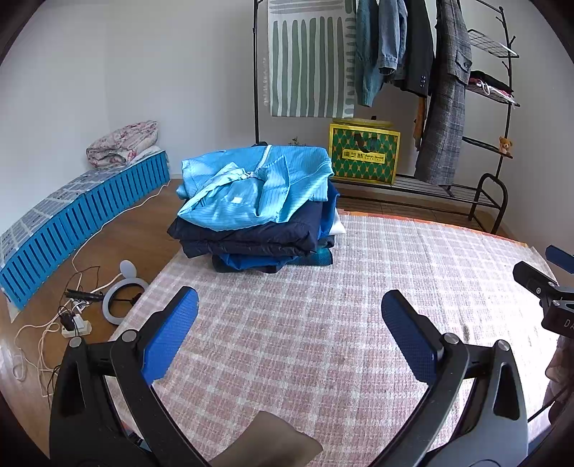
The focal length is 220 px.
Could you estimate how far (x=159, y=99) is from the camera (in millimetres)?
1413

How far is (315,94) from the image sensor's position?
0.900 metres

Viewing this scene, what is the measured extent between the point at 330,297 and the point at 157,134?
2.002 meters

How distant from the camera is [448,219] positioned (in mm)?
1132

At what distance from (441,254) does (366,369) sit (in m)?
0.341

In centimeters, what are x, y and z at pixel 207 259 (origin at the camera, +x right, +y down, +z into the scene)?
(-18.2, 7.2, 47.9)

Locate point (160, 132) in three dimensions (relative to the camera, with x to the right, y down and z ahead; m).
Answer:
(-1.129, -0.848, 1.596)

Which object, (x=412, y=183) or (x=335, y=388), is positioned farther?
(x=412, y=183)

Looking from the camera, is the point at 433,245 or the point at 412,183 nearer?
the point at 433,245

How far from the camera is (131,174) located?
139.8cm

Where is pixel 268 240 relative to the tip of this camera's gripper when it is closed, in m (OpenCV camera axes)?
(-0.029, -0.016, 0.206)

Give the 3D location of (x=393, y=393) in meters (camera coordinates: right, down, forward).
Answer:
(0.138, 0.215, 0.203)

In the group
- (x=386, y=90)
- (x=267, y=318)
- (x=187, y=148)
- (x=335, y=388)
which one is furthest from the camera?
(x=187, y=148)

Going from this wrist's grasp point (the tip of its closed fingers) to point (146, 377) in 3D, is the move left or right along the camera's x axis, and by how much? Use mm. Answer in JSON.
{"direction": "left", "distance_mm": 47}

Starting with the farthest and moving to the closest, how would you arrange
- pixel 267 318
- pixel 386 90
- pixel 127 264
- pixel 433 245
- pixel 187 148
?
pixel 187 148, pixel 386 90, pixel 127 264, pixel 433 245, pixel 267 318

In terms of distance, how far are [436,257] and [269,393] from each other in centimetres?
43.6

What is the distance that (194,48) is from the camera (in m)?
1.133

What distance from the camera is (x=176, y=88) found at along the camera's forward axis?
134.1 cm

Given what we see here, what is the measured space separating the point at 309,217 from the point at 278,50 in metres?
0.956

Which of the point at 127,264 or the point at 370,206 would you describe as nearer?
the point at 127,264

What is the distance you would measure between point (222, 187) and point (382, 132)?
81.0cm

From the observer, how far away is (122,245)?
1007 mm

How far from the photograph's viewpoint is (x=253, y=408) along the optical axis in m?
0.212

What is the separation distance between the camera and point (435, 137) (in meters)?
0.700

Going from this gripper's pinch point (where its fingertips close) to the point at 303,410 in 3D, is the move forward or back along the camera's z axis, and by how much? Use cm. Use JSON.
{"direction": "forward", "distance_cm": 7.5}

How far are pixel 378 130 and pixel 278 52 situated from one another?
0.607m

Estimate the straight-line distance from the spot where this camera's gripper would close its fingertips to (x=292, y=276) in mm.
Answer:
288
